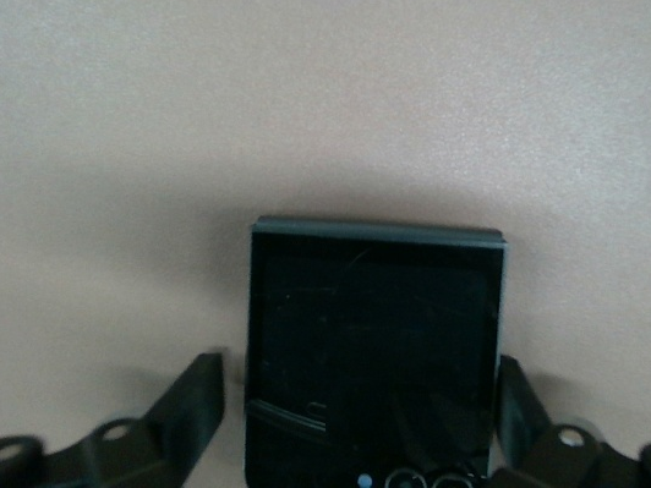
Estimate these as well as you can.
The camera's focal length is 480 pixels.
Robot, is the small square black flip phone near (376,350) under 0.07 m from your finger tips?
yes
